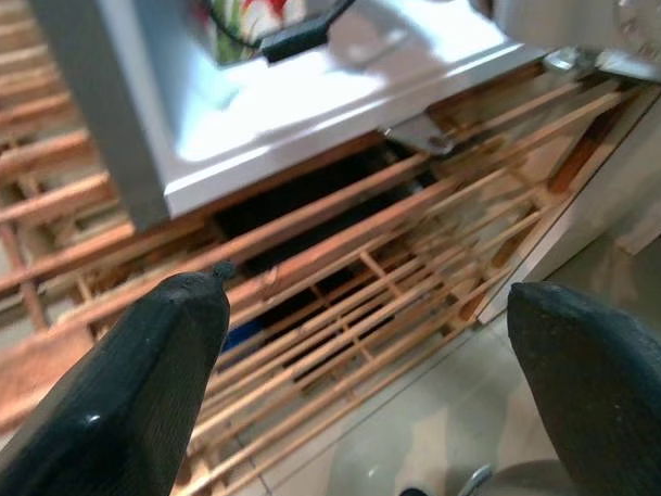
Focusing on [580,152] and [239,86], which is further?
[580,152]

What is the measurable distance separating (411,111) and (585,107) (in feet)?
0.523

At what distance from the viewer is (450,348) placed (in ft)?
3.025

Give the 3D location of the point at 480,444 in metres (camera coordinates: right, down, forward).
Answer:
(0.286, 0.376, 0.832)

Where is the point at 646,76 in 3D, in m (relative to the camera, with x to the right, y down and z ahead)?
(0.273, -0.148, 0.378)

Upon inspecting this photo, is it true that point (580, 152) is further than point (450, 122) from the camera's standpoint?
Yes

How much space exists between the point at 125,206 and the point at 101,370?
0.592 feet

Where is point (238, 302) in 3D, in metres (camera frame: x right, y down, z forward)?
(-0.049, 0.029, 0.234)

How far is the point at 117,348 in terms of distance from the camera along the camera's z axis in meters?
0.064

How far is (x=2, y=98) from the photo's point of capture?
0.301m

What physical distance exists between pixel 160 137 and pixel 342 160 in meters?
0.150

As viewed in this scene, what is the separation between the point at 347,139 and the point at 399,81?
53 mm

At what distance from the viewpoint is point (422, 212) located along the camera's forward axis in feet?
0.961

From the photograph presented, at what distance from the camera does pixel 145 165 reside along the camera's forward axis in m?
0.215

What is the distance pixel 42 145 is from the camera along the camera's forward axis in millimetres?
274

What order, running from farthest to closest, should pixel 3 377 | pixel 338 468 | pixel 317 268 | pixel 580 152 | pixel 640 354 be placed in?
pixel 338 468 → pixel 580 152 → pixel 317 268 → pixel 3 377 → pixel 640 354

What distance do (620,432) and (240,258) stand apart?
0.704ft

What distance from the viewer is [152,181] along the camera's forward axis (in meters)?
0.223

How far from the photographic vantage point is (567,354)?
0.079 m

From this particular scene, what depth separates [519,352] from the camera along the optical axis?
9.7 centimetres

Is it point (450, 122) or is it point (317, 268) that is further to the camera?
point (450, 122)

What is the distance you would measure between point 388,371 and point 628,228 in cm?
73.9

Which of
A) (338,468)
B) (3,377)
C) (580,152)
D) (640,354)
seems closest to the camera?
(640,354)
